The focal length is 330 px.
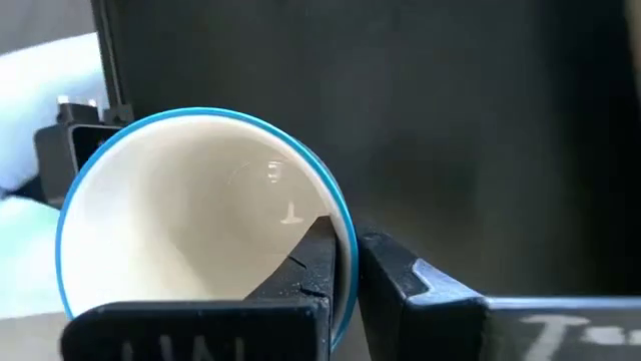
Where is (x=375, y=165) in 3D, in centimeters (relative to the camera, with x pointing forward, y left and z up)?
(20.5, -3.5, 1.0)

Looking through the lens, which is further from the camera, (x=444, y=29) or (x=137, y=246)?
(x=444, y=29)

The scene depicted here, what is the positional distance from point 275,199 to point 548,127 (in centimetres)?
16.2

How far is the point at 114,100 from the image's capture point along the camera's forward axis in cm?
23.5

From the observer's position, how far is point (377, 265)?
0.074 metres

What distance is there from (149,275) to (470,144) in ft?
0.587

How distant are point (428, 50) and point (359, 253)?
0.156 metres

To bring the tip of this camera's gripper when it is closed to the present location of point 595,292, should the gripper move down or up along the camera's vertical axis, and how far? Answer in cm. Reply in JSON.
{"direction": "down", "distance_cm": 4.5}

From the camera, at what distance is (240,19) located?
0.712 feet

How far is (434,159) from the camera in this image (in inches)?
7.81

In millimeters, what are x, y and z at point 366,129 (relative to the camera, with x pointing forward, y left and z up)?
(205, -29, 33)

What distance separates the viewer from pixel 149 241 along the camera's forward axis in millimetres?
122

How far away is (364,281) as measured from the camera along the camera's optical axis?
85 mm

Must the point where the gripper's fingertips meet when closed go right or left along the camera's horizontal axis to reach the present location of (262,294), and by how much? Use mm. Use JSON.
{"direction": "left", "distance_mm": 21}

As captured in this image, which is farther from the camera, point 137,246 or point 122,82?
point 122,82

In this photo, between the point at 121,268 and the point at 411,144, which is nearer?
the point at 121,268

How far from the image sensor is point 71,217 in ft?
0.326

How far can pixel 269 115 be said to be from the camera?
21.7 cm

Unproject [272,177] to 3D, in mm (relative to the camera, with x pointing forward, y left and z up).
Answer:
(135, 19, 2)

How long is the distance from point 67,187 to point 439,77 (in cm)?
22.5

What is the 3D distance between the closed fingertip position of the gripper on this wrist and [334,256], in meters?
0.033

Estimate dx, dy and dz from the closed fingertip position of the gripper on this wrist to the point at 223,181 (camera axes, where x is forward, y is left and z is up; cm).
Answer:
(2.6, 5.0, 1.9)

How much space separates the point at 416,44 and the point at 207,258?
0.167 m

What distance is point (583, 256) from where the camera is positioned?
7.29 inches

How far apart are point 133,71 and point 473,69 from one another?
229 millimetres
